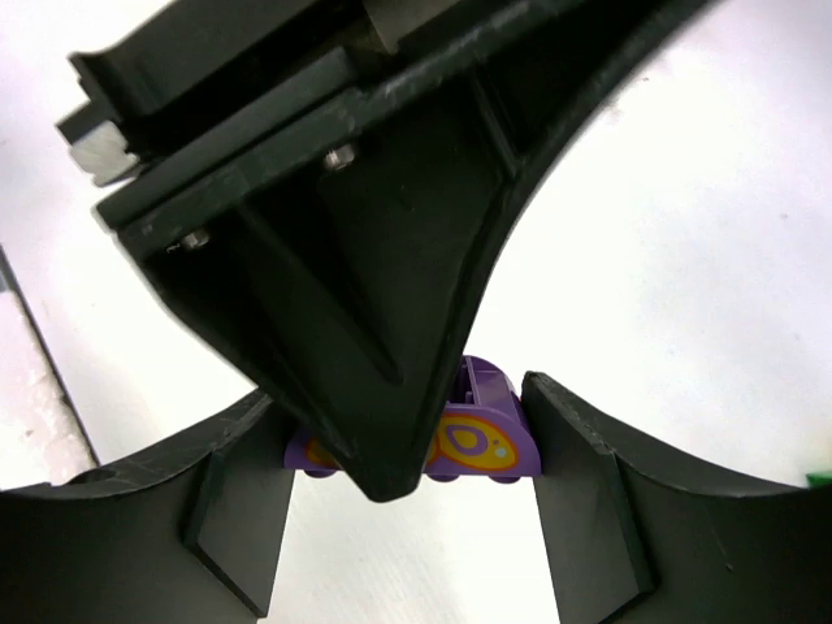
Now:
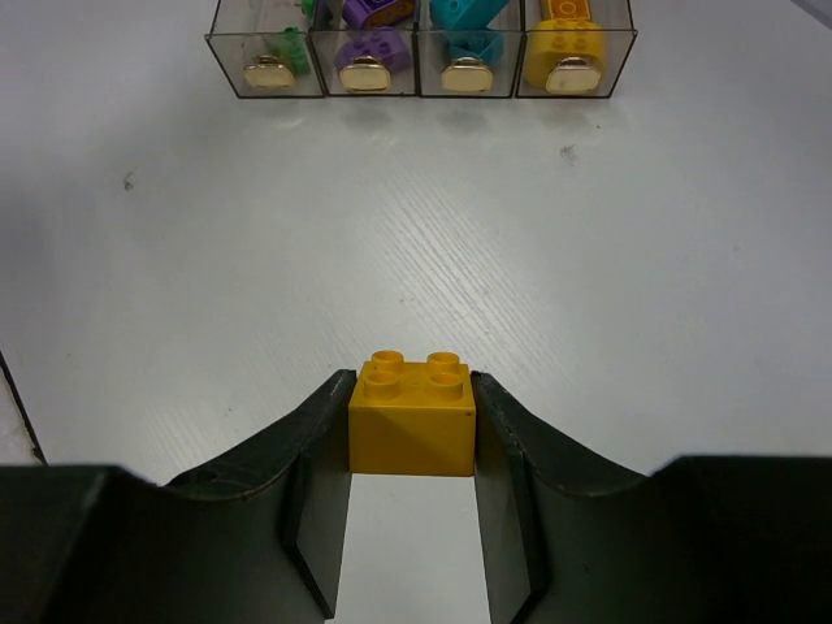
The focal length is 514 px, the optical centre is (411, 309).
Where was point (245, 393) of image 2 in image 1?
hidden
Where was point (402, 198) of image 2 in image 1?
hidden
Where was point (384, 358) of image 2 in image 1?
moved
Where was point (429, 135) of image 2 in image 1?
hidden
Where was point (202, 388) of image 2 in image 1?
hidden
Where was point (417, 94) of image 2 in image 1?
hidden
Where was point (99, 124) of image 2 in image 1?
hidden
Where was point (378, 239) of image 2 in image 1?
hidden
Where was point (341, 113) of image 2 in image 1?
hidden
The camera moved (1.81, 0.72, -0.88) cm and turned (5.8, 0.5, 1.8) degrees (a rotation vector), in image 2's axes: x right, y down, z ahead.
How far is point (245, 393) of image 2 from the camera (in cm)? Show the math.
In image 1: hidden, so can't triangulate
Depth by eye ≈ 34.9 cm
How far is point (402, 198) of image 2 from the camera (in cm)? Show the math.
In image 1: hidden, so can't triangulate
Depth by eye ≈ 39.4 cm
